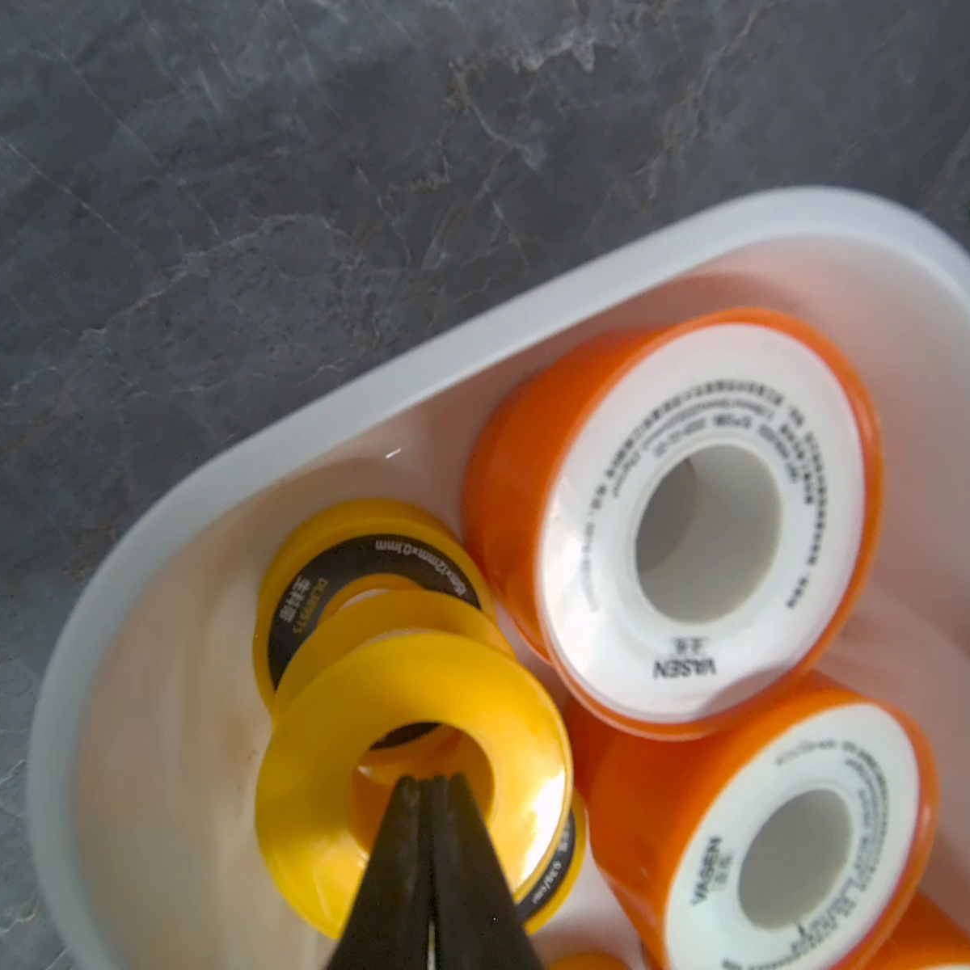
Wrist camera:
### Identify whether the boxed yellow spool at 331,807 is left or right of the gripper in the image. Use a full sentence.
The lateral correction needed for the boxed yellow spool at 331,807 is to the left.

